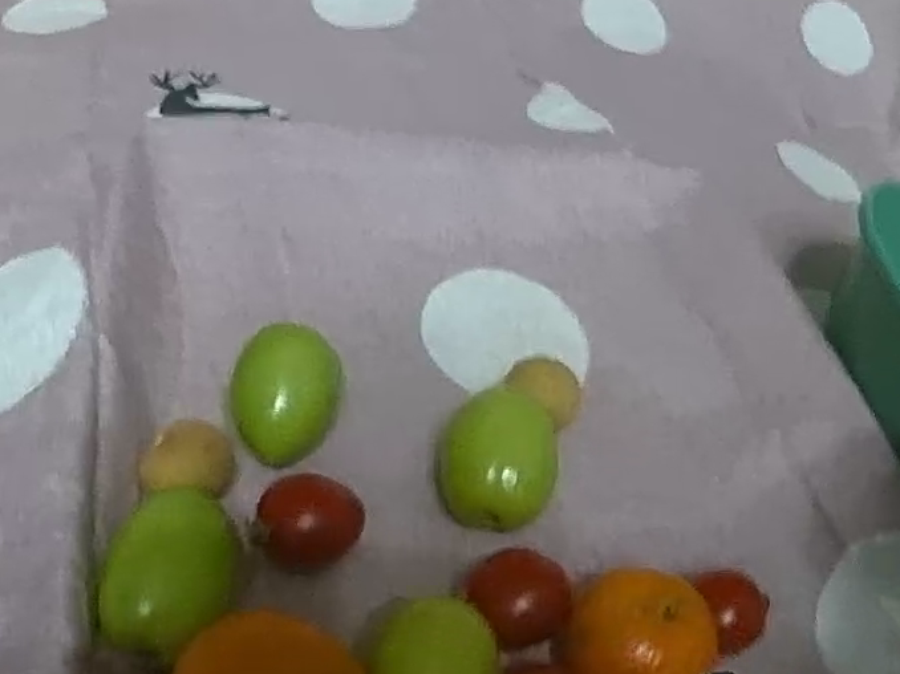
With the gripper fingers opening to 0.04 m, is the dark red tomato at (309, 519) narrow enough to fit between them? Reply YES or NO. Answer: YES
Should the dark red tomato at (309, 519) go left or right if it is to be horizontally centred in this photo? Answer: Right
